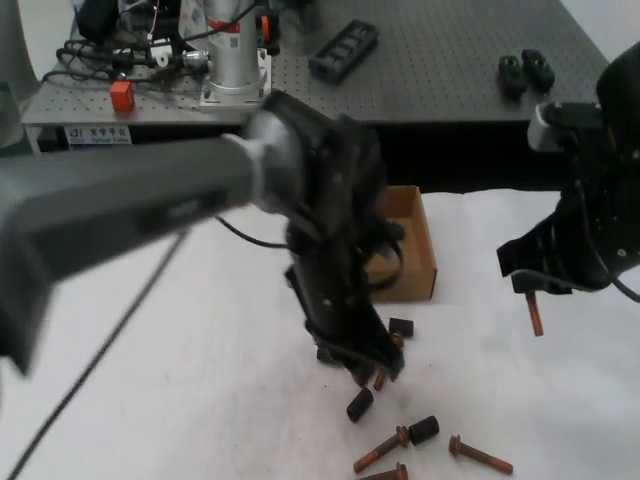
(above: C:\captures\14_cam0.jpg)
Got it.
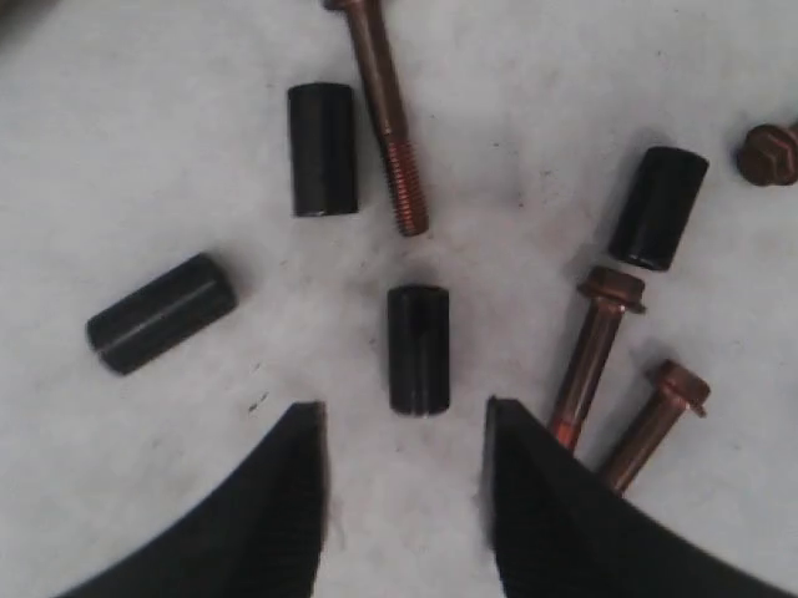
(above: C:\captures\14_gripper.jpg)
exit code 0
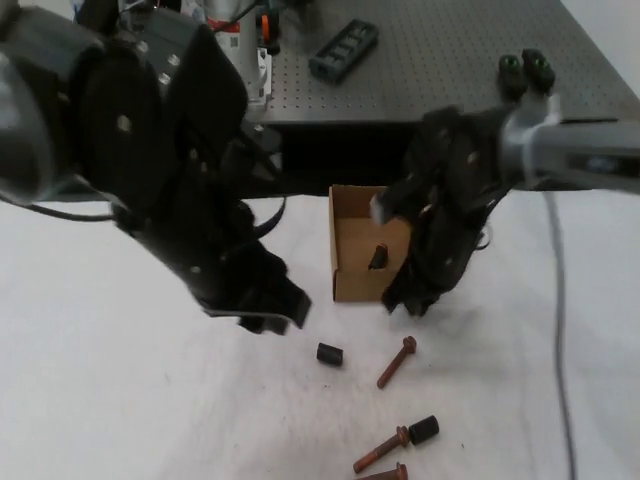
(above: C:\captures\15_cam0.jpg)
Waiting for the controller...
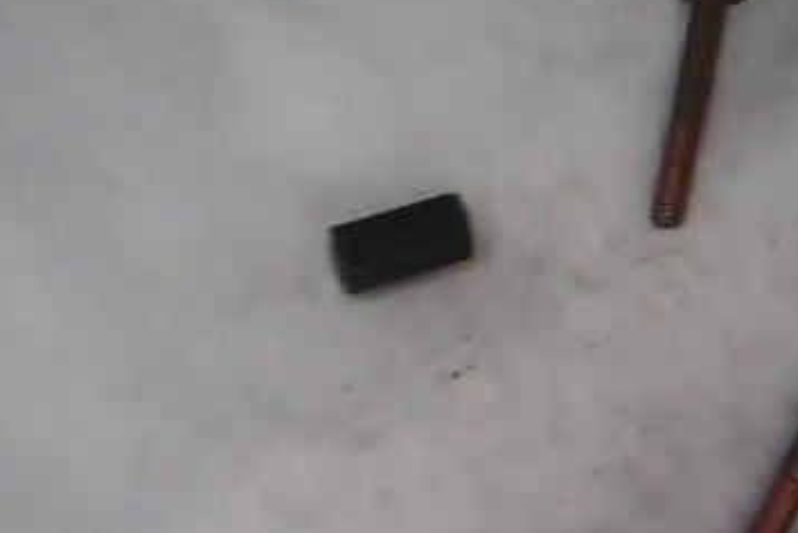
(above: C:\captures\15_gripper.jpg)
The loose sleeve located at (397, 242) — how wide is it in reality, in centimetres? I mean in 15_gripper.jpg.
1.8 cm.
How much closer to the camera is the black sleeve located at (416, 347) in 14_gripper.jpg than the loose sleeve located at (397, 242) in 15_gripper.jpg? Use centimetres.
10.0 cm.
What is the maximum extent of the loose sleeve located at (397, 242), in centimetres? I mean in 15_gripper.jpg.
3.6 cm.
